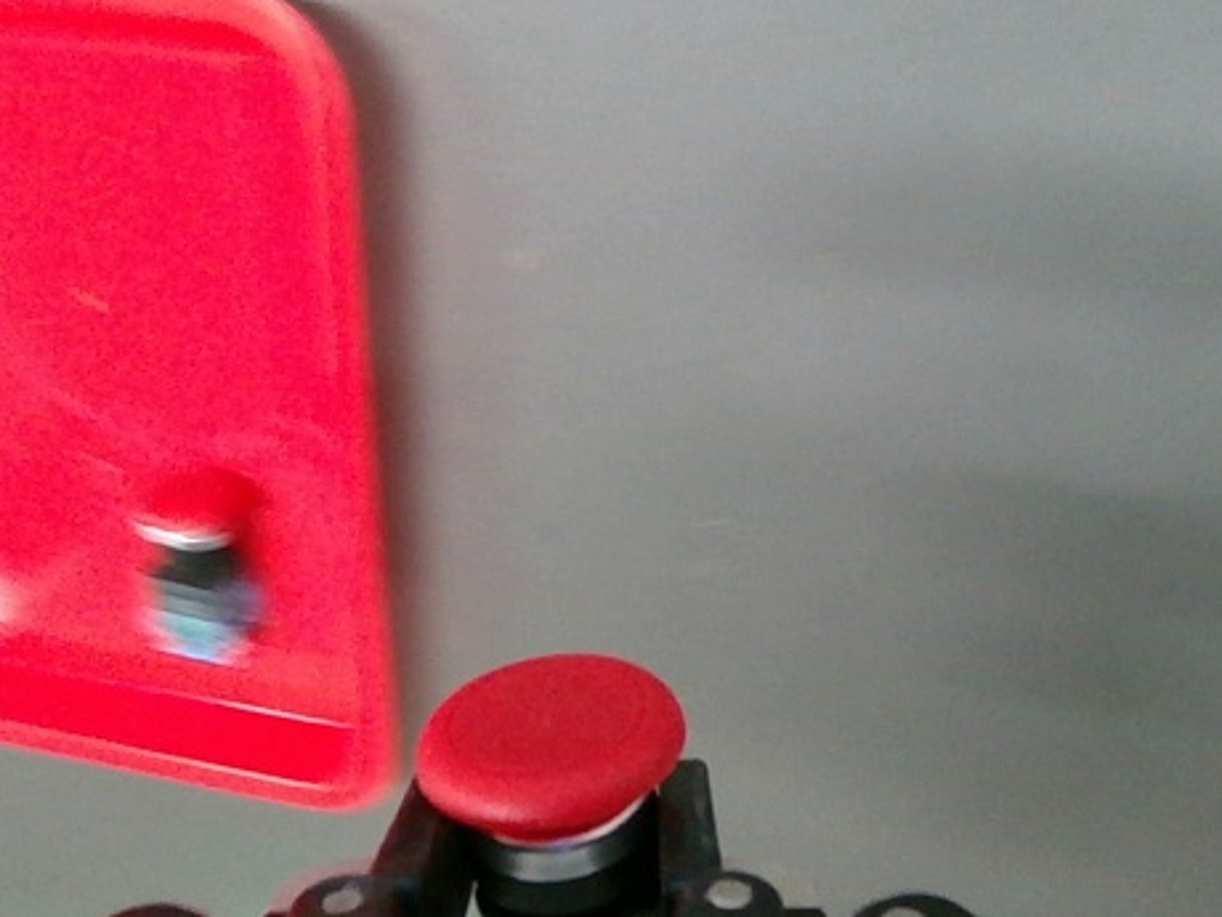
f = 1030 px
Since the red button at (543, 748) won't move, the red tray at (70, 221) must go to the right in the image to meet it.
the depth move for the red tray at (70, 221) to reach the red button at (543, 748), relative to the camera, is closer
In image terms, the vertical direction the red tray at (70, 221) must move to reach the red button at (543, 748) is down.
